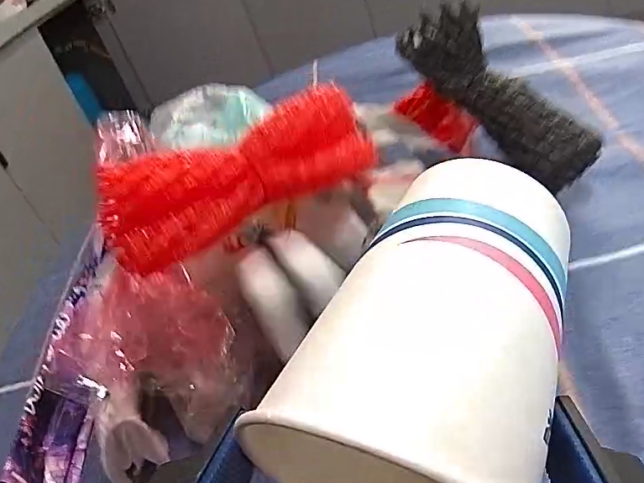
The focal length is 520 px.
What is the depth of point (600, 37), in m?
0.351
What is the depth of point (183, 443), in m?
0.193
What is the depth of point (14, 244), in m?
0.892
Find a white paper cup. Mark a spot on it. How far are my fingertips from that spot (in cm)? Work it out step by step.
Where the fingertips would meet: at (396, 421), depth ≈ 12.9 cm
White paper cup: at (406, 417), depth ≈ 8.3 cm
Ahead = object depth - fingertip depth = 8.3 - 12.9 = -4.6 cm
Right of the fingertips ≈ 0.1 cm
Down from the fingertips ≈ -1.4 cm
Distance = sqrt(ahead^2 + right^2 + down^2) = sqrt((-4.6)^2 + 0.1^2 + (-1.4)^2) = 4.8 cm
